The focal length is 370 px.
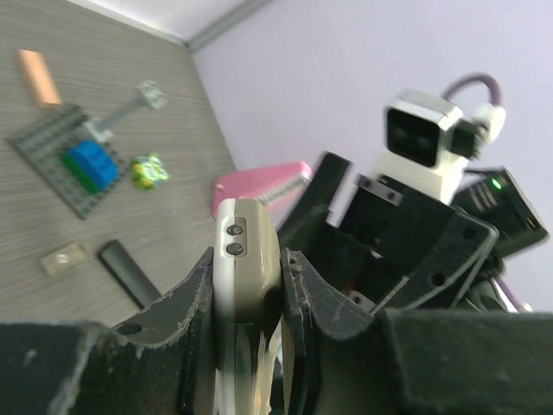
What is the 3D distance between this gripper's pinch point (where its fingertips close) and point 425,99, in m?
0.17

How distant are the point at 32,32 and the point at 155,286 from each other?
40.3 centimetres

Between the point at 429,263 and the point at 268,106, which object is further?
the point at 268,106

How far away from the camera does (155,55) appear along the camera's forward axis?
2.523 feet

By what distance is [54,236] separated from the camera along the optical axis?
0.44 m

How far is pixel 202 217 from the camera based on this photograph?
716mm

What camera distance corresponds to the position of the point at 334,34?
822mm

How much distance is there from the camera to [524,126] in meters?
0.72

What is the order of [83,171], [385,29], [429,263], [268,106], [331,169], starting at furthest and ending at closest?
[268,106] > [385,29] > [83,171] > [331,169] > [429,263]

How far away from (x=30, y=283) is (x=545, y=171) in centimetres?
85.9

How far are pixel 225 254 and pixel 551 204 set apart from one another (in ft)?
2.69

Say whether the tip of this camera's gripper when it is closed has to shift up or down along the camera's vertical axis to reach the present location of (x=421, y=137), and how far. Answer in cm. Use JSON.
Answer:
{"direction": "up", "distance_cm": 6.3}

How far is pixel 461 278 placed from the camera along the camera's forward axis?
0.22 meters

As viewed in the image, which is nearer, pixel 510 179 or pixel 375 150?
pixel 510 179

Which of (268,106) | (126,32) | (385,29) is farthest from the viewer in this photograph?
(268,106)

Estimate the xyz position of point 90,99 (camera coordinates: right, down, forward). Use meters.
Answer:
(-0.288, -0.167, 0.564)

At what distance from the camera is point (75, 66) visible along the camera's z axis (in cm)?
56.0

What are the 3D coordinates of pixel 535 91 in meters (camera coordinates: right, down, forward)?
(0.483, -0.218, 0.710)

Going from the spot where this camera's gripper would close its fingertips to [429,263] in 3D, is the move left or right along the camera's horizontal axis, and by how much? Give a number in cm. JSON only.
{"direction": "right", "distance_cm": 9.6}

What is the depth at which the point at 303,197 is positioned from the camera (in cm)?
27.0

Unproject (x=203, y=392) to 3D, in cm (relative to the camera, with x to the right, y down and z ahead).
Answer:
(-1.7, 4.3, 8.5)

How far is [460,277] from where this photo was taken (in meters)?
0.22

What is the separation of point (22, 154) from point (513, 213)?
0.51 meters

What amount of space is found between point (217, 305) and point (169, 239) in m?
0.54

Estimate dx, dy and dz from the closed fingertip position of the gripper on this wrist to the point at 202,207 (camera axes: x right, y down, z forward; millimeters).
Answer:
(-137, -20, 579)

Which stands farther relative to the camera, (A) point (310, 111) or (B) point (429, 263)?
(A) point (310, 111)

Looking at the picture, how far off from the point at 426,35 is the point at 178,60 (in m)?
0.53
